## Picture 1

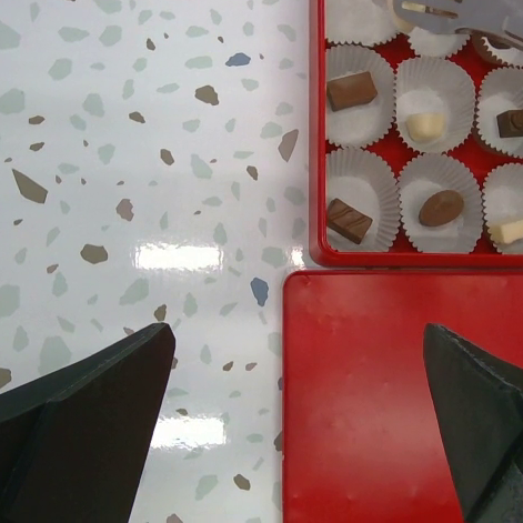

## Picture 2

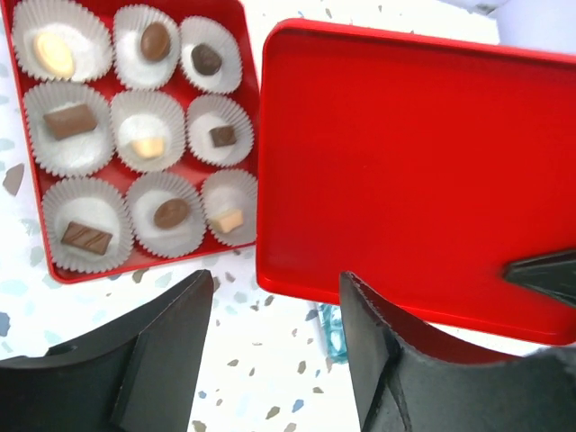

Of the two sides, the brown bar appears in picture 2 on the left.
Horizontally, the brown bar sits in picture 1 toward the right.
